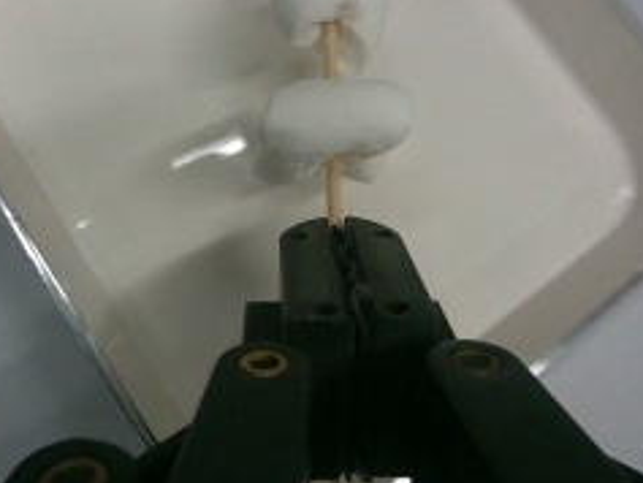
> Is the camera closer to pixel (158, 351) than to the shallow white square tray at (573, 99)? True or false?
True
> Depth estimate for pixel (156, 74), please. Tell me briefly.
Looking through the camera, pixel (156, 74) is about 13.4 centimetres away.
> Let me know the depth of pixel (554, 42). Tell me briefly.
The camera sees pixel (554, 42) at a depth of 16.6 centimetres.
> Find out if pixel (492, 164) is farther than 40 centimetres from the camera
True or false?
False
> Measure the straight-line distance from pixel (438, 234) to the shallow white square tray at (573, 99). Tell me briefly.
Between pixel (438, 234) and the shallow white square tray at (573, 99), the distance is 6.1 centimetres.
